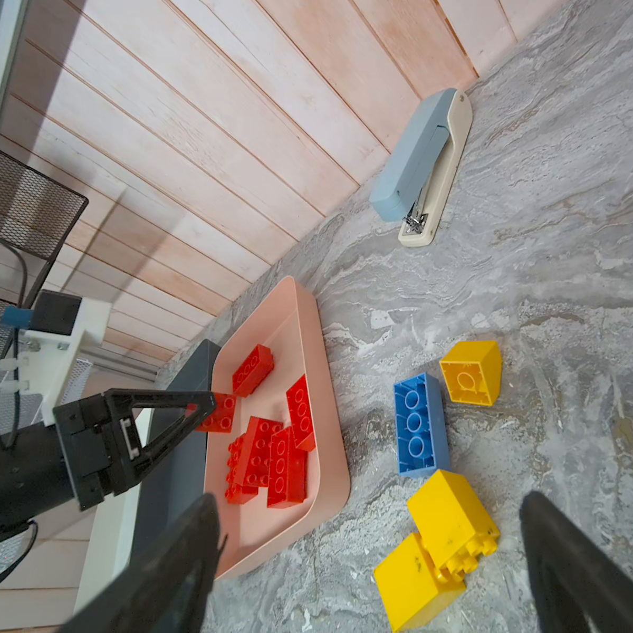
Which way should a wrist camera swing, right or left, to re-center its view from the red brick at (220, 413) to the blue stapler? right
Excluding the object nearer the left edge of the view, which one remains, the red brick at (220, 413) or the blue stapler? the blue stapler
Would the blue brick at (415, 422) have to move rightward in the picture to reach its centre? no
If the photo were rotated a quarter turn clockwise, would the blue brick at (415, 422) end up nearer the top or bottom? bottom
